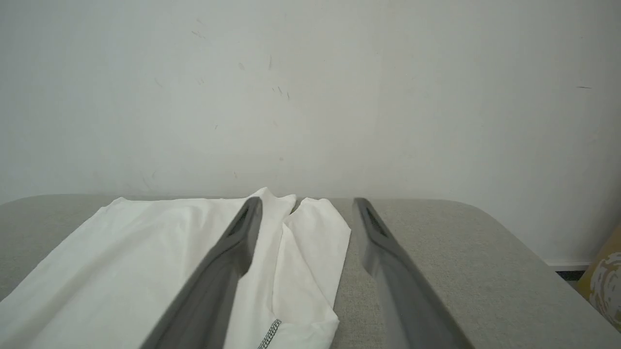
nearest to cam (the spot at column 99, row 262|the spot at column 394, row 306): spot at column 394, row 306
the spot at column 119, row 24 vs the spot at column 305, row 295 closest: spot at column 305, row 295
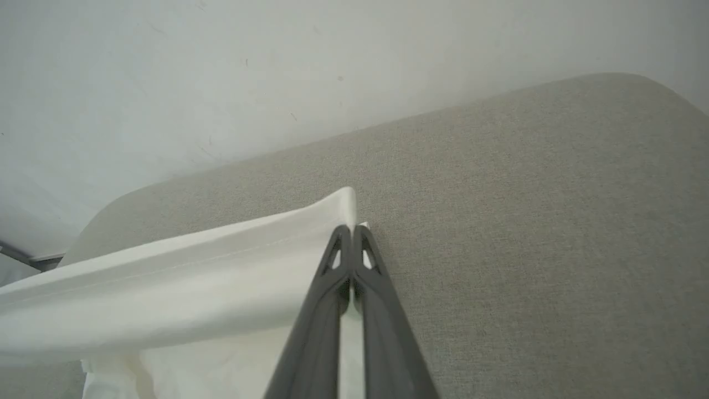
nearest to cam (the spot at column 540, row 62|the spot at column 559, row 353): spot at column 559, row 353
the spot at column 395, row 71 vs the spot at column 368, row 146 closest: spot at column 368, row 146
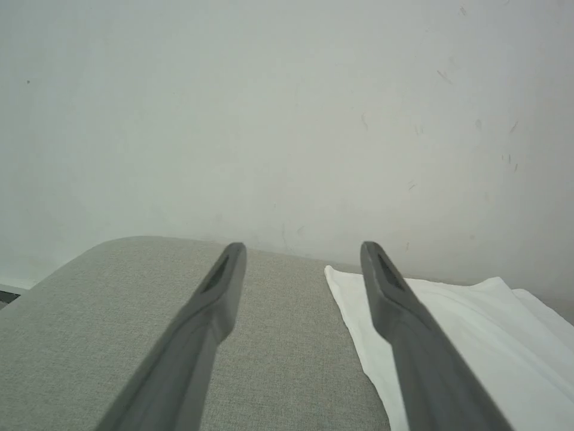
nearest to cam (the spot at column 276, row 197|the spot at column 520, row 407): spot at column 520, row 407
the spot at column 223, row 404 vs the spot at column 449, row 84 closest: spot at column 223, row 404
